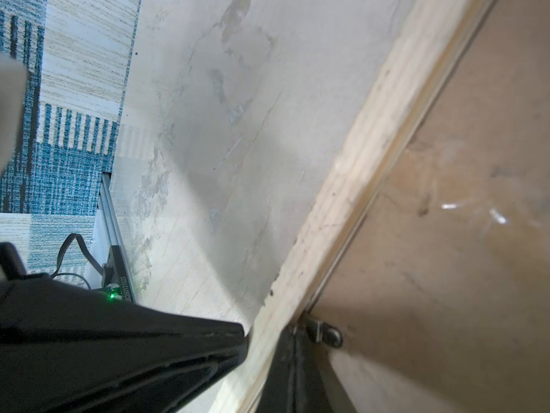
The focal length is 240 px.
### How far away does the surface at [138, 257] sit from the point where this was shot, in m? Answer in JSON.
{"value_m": 0.319}

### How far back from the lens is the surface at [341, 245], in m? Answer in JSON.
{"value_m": 0.095}

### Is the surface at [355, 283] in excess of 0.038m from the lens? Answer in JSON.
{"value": true}

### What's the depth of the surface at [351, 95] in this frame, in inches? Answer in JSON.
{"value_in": 3.9}

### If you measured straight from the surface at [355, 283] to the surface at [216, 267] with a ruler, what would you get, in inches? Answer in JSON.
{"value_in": 4.4}

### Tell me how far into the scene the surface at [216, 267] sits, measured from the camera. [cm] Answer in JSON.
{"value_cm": 17.5}

